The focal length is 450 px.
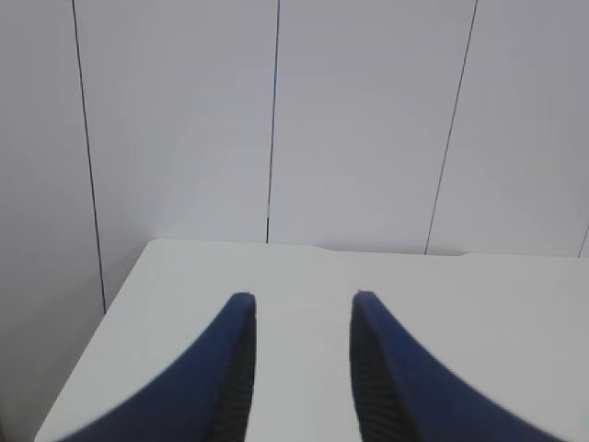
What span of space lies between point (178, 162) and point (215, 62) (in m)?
0.234

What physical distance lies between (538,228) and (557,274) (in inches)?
4.71

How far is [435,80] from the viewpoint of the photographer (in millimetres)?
968

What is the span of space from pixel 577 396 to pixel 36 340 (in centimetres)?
120.3

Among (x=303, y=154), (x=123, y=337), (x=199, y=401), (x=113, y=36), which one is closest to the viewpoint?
(x=199, y=401)

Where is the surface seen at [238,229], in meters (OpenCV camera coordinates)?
(-0.135, 0.057, 1.083)

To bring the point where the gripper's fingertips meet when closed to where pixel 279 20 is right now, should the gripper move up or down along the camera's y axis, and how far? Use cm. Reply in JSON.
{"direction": "up", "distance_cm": 40.1}

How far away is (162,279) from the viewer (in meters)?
0.907

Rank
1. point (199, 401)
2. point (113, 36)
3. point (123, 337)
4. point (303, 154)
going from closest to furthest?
point (199, 401) < point (123, 337) < point (113, 36) < point (303, 154)

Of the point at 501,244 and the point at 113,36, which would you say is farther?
the point at 501,244

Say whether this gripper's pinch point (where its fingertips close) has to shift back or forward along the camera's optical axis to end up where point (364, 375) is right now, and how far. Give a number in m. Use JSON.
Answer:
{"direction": "back", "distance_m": 0.019}

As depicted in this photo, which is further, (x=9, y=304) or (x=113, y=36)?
(x=9, y=304)

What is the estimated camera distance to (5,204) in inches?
40.33

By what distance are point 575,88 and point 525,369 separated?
24.37 inches

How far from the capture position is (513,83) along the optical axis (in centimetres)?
97.9

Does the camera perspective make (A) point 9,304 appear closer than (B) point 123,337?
No

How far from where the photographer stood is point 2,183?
100.4cm

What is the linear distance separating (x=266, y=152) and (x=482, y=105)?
484mm

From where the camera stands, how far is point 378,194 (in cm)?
106.9

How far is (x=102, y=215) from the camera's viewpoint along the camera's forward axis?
104.8 cm

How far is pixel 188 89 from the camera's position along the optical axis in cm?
94.2

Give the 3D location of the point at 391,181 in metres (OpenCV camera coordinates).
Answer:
(0.226, -0.056, 1.057)

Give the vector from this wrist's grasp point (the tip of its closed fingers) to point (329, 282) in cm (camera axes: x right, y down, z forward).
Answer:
(6.9, 12.5, 83.1)

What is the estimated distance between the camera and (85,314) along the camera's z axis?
3.785 ft

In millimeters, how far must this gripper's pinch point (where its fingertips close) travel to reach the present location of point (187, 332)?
685

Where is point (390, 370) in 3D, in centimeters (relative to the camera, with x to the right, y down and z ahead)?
(1.7, 2.9, 8.0)

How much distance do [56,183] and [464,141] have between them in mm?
915
